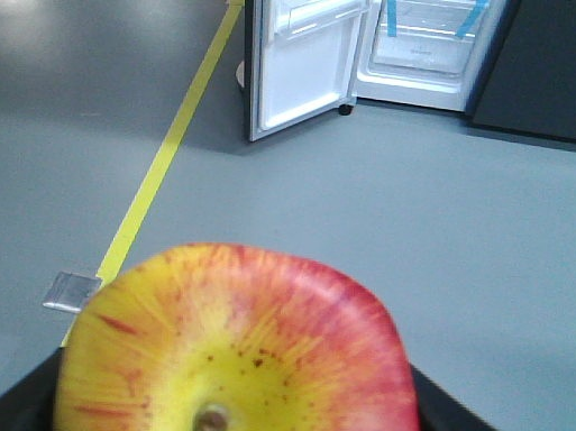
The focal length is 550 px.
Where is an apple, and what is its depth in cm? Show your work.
Position in the image: (236, 399)
Endpoints: (57, 391), (414, 391)
Apparent size = 414 − 57 = 357 px
True size ≈ 6.1 cm
Depth = focal length × true size / apparent size = 550 × 6.1 / 357 = 9.4 cm
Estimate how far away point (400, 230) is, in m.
1.536
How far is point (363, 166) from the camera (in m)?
1.695
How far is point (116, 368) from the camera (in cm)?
9.4
